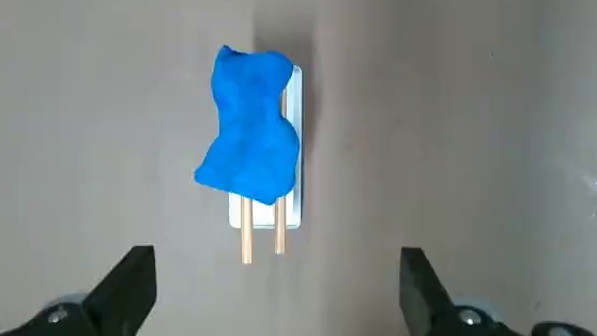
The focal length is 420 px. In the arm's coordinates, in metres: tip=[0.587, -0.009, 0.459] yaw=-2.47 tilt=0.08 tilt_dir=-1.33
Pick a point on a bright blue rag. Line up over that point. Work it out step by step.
Bright blue rag: at (249, 162)
Where the gripper would land: (290, 151)
Error right in the image ≈ -0.043 m
Error up in the image ≈ -0.009 m
Image right, in the arm's axes = (cos(yaw), sin(yaw)) = (cos(-2.47), sin(-2.47)) = (-0.783, -0.622)
Image up, in the arm's axes = (-sin(yaw), cos(yaw)) = (0.622, -0.783)
Move = error right · image right + error up · image up = -0.043 · (-0.783, -0.622) + (-0.009) · (0.622, -0.783) = (0.028, 0.034) m
Goal = tip + move = (0.587, -0.009) + (0.028, 0.034) = (0.615, 0.025) m
Length of the move = √(0.028² + 0.034²) = 0.044 m
Lined up before moving (within 0.02 m)? 0.044 ≥ 0.02, so no
